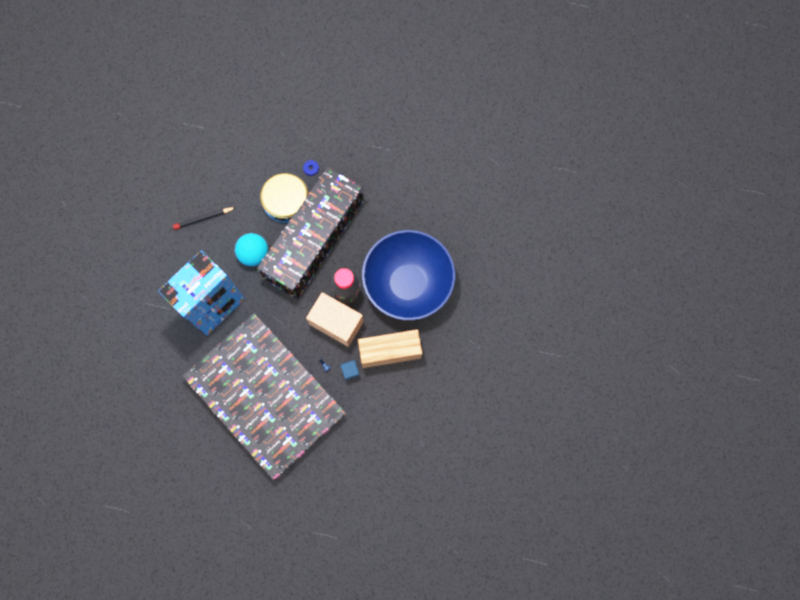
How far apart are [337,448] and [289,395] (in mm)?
121

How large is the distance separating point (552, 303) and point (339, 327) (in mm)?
380

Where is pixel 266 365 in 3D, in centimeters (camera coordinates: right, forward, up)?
(-22.6, 132.1, -11.1)

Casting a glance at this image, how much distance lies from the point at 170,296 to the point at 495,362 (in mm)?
554

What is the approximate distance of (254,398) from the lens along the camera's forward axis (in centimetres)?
130.8

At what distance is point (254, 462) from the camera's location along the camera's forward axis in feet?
4.295

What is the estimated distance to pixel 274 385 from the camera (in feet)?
4.308

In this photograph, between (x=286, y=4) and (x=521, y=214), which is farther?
(x=286, y=4)

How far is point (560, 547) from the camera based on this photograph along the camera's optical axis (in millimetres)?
1283

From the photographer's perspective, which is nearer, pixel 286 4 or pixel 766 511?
pixel 766 511

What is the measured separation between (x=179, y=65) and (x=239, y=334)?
543 millimetres

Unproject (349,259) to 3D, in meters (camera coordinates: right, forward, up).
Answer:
(-0.090, 1.393, 0.072)

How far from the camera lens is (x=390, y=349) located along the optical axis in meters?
1.305

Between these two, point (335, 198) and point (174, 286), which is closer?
point (174, 286)

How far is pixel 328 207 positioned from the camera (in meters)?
1.341

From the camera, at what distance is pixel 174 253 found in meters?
1.392

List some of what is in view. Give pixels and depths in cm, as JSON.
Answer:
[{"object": "box", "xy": [202, 293], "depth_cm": 121.1}, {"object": "pencil", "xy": [201, 218], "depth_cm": 139.8}]

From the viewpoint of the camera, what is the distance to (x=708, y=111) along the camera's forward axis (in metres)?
1.467
